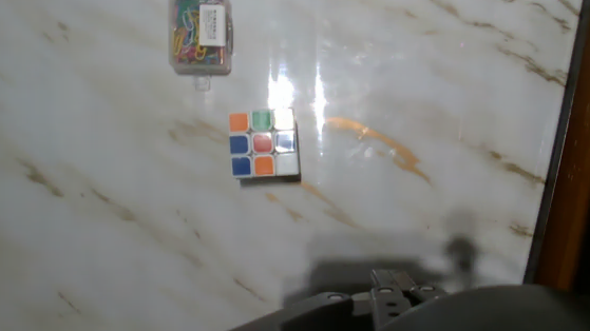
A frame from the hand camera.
How far is the spot at <225, 51> from where the picture was taken? Use mm.
Answer: 427
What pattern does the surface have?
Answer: It has a pale marble look with brown and golden veins.
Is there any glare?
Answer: Yes, bright light reflects off the glossy surface near the middle of the photo.
Work out how far the box located at <201, 33> is from the camera's viewpoint. Use mm.
Answer: 420
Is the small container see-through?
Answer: Yes, it's clear.
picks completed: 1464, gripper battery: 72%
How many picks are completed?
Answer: 1464 picks have been completed.
Guess how far the spot at <262, 154> is from the lens. Use mm.
Answer: 387
